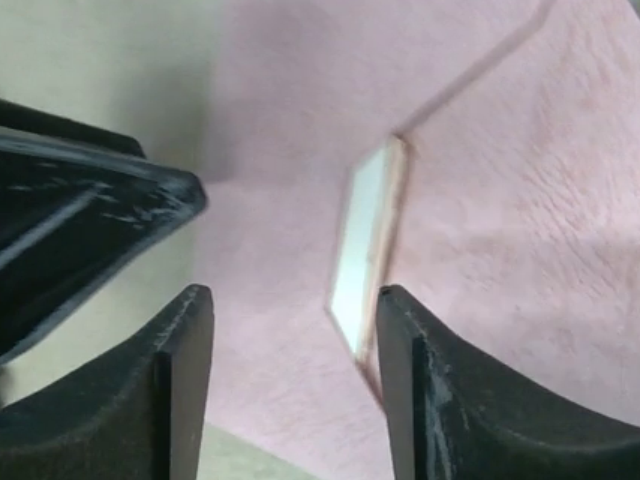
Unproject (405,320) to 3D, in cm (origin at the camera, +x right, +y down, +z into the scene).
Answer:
(1.8, 1.7, 13.7)

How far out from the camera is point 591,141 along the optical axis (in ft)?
0.540

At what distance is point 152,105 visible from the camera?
0.798ft

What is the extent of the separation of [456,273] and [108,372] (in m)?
0.113

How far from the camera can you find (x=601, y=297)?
16.8cm

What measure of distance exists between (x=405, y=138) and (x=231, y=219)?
7.2 centimetres

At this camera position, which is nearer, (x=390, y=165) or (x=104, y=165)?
(x=104, y=165)

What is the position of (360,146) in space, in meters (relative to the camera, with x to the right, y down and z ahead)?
(0.012, -0.029, 0.199)

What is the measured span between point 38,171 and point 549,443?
0.139 meters

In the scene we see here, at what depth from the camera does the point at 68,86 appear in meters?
0.268

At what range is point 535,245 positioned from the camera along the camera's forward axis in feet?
0.575

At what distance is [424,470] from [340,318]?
8.9cm

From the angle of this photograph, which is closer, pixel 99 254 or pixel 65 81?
pixel 99 254

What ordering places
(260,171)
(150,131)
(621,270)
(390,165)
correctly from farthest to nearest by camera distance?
(150,131) → (260,171) → (390,165) → (621,270)

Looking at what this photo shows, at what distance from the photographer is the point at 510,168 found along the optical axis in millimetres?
176

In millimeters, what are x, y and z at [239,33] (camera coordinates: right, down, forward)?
(-27, -70, 218)

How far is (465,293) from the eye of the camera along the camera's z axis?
0.187 metres

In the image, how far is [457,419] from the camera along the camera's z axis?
9.9 centimetres

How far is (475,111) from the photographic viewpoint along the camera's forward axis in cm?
17.9

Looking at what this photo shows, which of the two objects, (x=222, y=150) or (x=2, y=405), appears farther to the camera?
(x=2, y=405)

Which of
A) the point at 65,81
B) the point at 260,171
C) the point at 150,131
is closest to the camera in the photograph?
the point at 260,171

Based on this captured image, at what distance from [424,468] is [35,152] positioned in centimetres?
11.7

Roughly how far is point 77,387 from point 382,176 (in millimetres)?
122
